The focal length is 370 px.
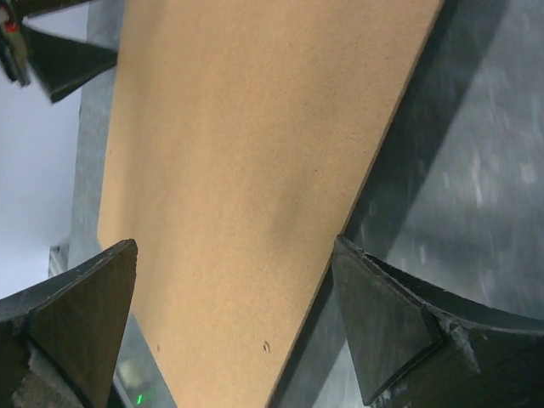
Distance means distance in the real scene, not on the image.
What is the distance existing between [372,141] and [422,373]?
10.2cm

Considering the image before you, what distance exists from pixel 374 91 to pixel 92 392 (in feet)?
0.490

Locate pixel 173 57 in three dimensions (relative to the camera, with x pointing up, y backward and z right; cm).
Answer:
(11.1, -27.2, -7.5)

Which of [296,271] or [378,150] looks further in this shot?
[296,271]

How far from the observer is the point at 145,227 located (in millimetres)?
314

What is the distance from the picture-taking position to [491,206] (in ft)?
0.468

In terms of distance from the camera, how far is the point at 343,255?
5.23 inches

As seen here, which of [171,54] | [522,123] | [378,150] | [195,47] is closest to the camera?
[522,123]

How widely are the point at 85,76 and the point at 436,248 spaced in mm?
326

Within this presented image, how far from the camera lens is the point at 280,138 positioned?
201 millimetres

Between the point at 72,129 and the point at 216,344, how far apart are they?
17.04 inches

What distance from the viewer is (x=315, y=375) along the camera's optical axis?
207mm

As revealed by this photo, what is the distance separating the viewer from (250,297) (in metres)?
0.219

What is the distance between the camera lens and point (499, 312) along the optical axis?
0.266 feet

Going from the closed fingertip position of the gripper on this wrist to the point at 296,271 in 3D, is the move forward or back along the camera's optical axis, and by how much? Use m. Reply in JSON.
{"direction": "forward", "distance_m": 0.044}

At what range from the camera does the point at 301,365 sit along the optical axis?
0.213 meters

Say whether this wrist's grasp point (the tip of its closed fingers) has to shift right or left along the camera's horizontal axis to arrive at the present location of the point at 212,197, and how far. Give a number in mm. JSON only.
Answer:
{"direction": "left", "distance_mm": 25}

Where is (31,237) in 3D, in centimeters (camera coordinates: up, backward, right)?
(-5.4, -55.7, -39.0)

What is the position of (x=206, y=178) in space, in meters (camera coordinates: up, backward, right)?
(0.018, -0.251, -0.046)

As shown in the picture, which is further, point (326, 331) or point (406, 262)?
point (326, 331)

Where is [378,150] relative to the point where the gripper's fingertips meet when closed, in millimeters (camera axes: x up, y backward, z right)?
(40, -11, 61)

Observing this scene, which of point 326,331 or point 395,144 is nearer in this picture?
point 395,144

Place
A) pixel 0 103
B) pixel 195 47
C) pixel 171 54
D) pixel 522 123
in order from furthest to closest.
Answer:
pixel 0 103 > pixel 171 54 > pixel 195 47 > pixel 522 123

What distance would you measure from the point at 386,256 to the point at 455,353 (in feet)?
0.350

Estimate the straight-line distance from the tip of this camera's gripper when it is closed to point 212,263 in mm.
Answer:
103

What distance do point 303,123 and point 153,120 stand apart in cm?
16.2

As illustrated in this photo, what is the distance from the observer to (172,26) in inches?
10.69
